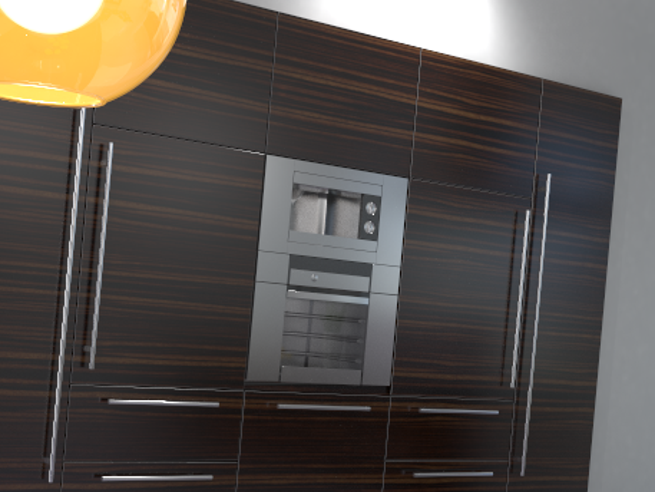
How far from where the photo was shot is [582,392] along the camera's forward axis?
657 centimetres

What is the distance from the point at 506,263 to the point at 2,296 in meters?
2.59

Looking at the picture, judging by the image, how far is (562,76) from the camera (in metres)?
6.52

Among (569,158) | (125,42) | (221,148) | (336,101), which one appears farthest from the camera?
(569,158)

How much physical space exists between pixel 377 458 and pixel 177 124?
1.80 m

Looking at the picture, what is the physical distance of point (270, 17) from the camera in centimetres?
538

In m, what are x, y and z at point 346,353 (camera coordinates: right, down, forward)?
(0.08, 0.48, 5.64)

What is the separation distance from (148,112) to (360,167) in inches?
42.5

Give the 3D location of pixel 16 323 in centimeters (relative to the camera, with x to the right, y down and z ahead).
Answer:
(-116, 29, 471)

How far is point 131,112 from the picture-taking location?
16.4 ft

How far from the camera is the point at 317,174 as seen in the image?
5.53 m

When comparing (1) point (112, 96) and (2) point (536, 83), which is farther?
(2) point (536, 83)

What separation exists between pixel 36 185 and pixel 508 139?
246cm

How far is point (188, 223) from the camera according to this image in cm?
515

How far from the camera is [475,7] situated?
242 inches

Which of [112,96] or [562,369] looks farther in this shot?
[562,369]

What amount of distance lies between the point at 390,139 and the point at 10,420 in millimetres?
2137

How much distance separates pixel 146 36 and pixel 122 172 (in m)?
3.43

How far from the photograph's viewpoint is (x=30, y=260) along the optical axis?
4.75 metres

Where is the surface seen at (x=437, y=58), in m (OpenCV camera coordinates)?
(0.51, -0.87, 5.94)

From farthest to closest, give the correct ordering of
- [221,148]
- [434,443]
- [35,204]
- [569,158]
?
[569,158], [434,443], [221,148], [35,204]

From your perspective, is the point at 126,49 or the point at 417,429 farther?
the point at 417,429

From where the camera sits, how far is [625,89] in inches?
268
